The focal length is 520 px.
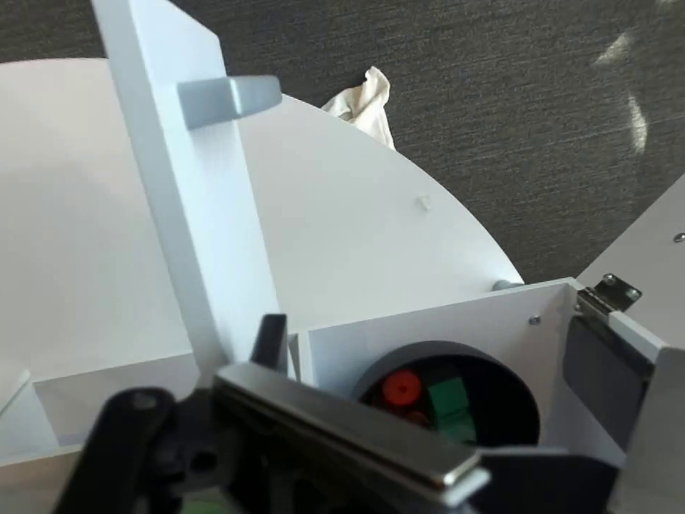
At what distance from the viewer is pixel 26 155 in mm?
456

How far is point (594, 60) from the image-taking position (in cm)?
122.0

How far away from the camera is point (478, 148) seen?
1263 mm

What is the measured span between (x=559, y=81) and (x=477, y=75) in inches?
7.79

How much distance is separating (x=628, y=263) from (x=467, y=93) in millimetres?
860

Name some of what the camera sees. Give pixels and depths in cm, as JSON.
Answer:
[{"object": "bowl", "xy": [504, 401], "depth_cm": 46.2}]

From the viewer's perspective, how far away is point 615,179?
4.353ft

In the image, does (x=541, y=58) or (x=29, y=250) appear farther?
(x=541, y=58)

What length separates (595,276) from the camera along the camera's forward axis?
46.8cm

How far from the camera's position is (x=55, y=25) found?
1.09 m

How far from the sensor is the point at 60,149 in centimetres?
45.7

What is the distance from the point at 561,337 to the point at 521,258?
935 mm

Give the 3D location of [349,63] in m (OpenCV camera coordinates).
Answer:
(0.014, -0.431, 1.166)

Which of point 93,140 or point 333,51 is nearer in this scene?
point 93,140

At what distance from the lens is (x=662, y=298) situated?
0.40 m

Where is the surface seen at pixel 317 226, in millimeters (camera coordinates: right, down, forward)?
(-24, -29, 505)

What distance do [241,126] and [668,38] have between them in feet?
3.89
